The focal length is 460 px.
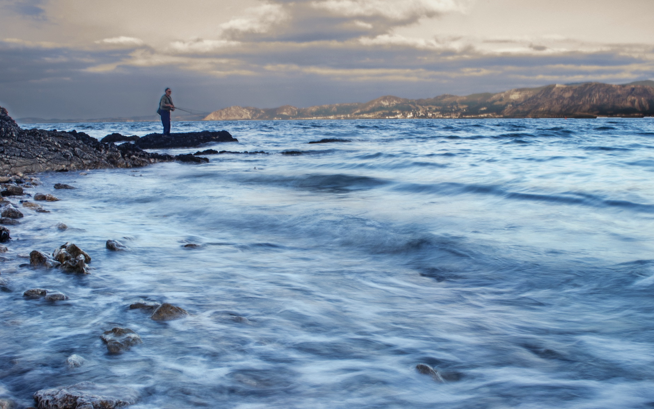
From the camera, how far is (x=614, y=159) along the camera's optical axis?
15.3 metres

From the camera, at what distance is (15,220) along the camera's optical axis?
614 cm

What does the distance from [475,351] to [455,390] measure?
0.51 meters

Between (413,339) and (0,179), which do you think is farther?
(0,179)

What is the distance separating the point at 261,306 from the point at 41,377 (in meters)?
1.51

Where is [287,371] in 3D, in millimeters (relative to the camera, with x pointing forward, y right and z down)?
(2527, -217, 912)

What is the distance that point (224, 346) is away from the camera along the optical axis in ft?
9.11

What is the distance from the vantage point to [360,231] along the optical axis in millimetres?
6247

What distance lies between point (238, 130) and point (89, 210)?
1975 inches

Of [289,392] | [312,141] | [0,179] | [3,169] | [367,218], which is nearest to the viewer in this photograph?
[289,392]

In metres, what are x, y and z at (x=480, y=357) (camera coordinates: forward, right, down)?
(2.75, 0.92, 0.92)

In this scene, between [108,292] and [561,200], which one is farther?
[561,200]

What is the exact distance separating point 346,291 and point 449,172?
946 cm

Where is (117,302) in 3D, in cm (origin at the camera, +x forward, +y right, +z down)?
(341, -154, 72)

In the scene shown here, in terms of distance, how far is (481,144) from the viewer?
23641mm

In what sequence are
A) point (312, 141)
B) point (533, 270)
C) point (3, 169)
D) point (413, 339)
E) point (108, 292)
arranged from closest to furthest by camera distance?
point (413, 339)
point (108, 292)
point (533, 270)
point (3, 169)
point (312, 141)

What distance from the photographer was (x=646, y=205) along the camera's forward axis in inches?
291

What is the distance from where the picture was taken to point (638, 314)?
3.41m

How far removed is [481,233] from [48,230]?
5.50 meters

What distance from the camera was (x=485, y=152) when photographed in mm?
18957

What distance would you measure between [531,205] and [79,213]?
7394mm

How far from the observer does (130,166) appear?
1479 centimetres

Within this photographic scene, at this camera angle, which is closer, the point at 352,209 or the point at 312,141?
the point at 352,209
